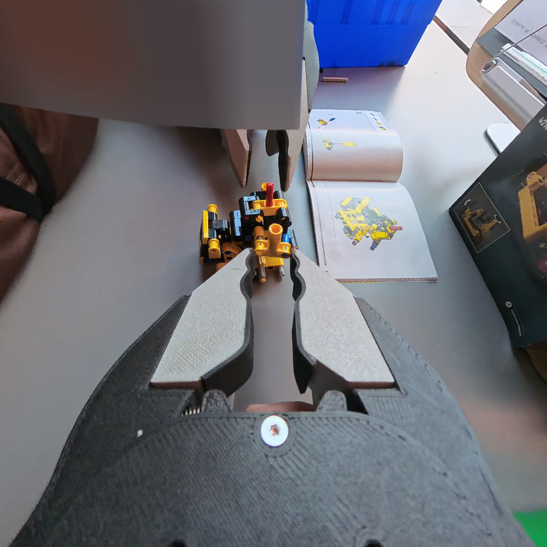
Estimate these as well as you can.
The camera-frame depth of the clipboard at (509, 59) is 8.7 in.
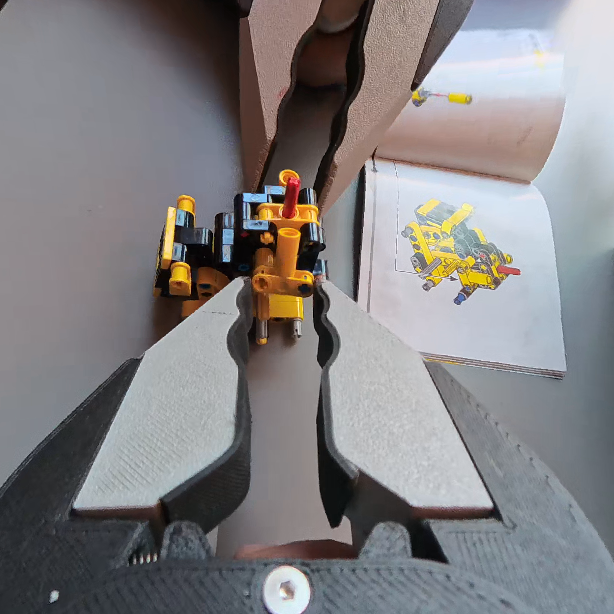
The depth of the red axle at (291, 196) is 5.5 in.
